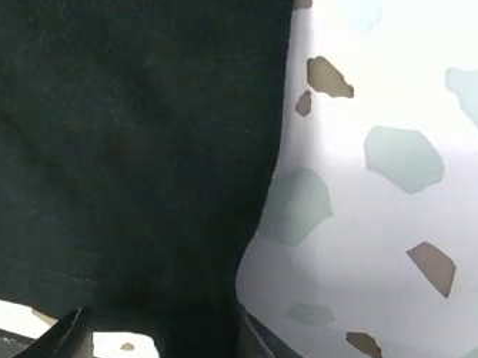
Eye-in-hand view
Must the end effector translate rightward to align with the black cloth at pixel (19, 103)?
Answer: No
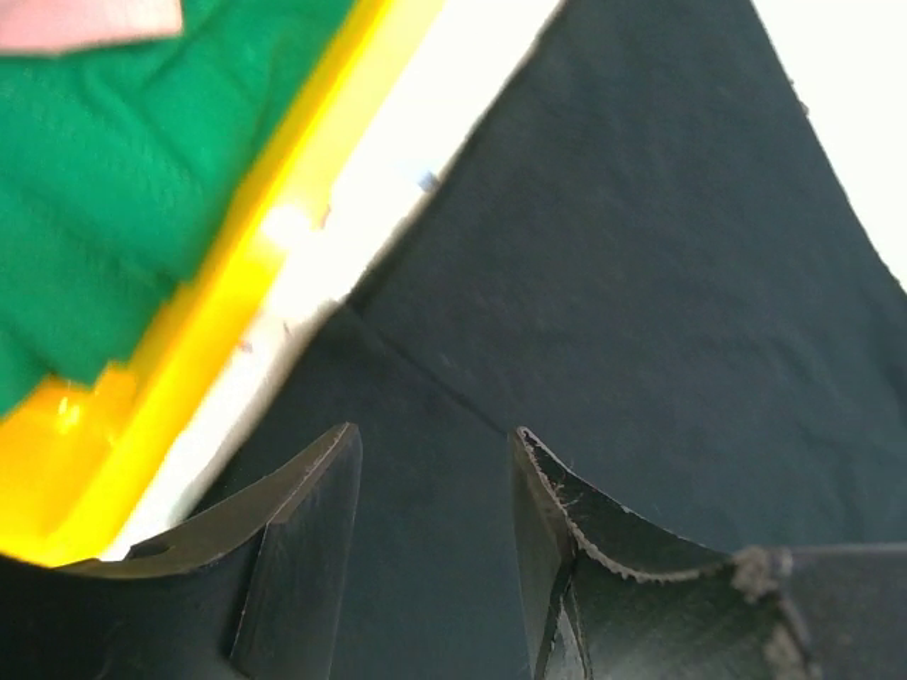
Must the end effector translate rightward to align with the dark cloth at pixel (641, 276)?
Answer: Yes
